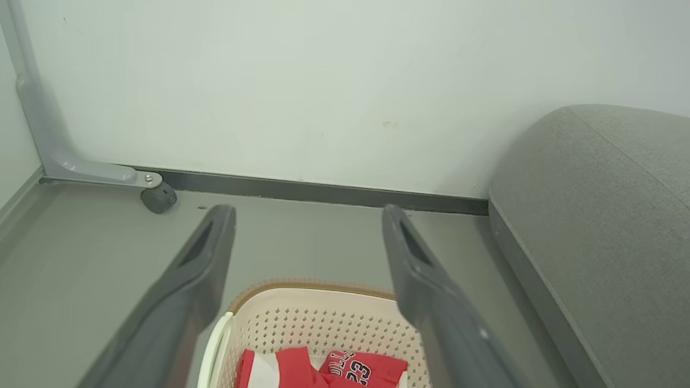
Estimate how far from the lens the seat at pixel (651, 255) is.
It's roughly 17.9 inches from the lens.
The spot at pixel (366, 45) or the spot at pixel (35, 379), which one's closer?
The spot at pixel (35, 379), it seems.
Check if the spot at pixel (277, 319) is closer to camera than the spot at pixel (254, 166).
yes
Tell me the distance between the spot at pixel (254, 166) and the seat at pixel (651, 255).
Just about 24.1 inches.
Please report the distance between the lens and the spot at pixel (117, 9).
Roughly 20.2 inches from the viewpoint.
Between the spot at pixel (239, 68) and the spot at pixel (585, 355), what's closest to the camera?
That's the spot at pixel (585, 355).
